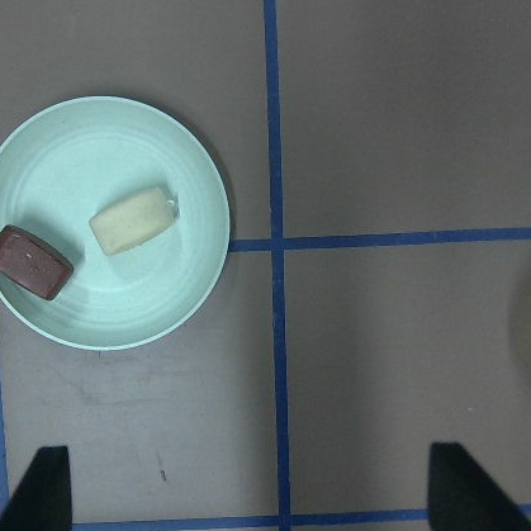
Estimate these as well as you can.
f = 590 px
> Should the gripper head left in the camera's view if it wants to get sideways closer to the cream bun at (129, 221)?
Yes.
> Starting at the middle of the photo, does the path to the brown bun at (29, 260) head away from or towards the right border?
Away from.
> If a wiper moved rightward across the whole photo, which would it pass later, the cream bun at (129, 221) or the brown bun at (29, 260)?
The cream bun.
